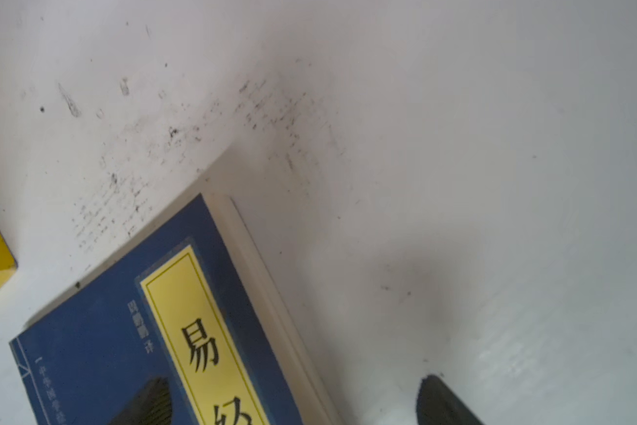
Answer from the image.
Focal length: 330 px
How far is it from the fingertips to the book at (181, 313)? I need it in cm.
5.4
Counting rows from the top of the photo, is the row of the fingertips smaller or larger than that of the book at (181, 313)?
larger
